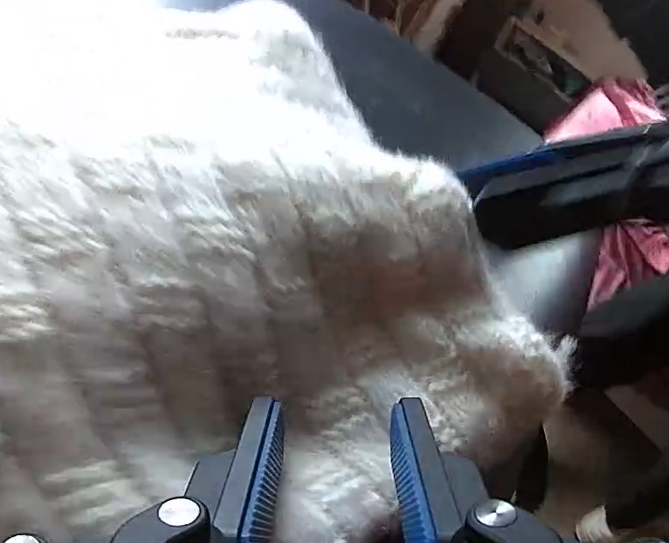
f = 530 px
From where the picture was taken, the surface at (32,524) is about 9.4 cm away.
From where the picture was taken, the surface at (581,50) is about 246.1 cm away.
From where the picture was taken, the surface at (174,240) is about 13.2 cm away.
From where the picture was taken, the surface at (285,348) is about 14.3 cm away.
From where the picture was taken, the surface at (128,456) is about 11.4 cm away.
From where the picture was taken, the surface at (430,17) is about 212.0 cm away.
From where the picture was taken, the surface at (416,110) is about 51.3 cm away.
